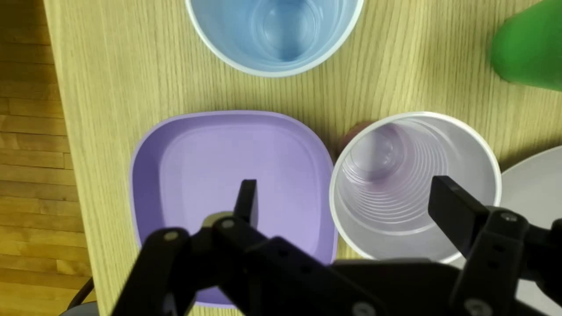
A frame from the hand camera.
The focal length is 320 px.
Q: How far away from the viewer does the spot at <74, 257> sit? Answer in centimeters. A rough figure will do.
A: 124 centimeters
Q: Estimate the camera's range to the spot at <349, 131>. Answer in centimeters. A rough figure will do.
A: 29 centimeters
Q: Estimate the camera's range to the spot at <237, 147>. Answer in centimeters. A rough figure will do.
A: 30 centimeters
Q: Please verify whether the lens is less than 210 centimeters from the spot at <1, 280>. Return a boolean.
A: true
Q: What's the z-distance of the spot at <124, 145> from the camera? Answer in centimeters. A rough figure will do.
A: 32 centimeters
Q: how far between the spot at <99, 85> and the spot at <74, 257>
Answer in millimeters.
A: 1212 millimeters
